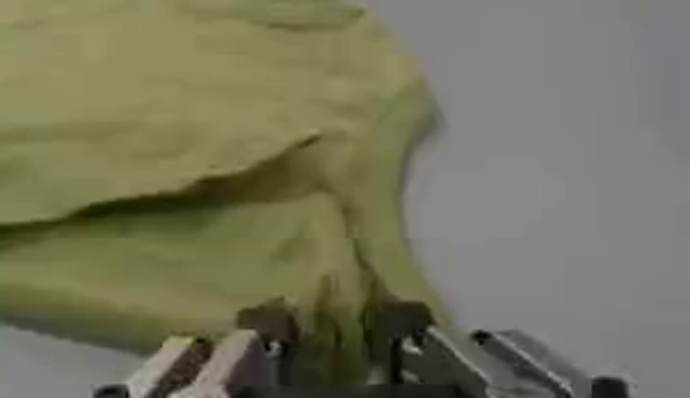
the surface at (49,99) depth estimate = 328 millimeters
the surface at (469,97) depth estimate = 392 millimeters
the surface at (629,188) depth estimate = 340 millimeters
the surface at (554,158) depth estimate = 352 millimeters
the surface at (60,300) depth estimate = 237 millimeters
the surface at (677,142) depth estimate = 380 millimeters
